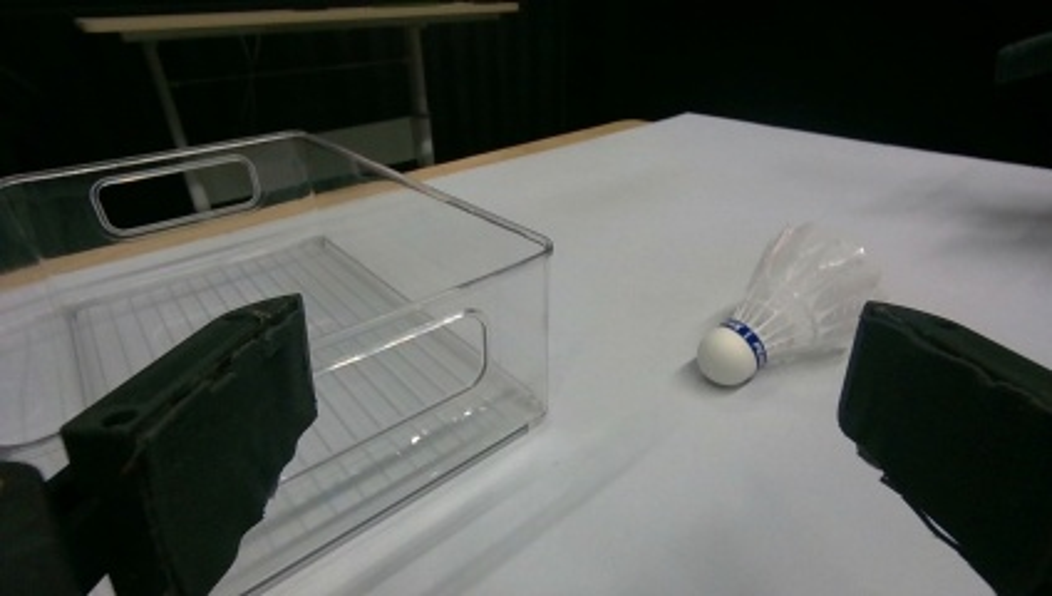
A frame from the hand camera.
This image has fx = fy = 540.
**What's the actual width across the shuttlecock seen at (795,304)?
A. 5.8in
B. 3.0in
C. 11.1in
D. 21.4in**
B

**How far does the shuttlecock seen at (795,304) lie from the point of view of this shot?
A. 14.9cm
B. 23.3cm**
B

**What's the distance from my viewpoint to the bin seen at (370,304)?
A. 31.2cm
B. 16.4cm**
A

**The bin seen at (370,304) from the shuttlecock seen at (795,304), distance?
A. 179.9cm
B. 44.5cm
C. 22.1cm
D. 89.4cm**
C

